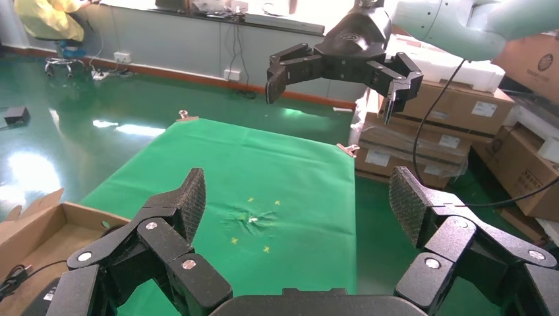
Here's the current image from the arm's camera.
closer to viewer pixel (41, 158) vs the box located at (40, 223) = box located at (40, 223)
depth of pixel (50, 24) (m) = 2.68
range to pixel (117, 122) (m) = 2.47
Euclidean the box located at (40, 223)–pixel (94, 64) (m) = 3.50
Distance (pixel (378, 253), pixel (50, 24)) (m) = 3.43
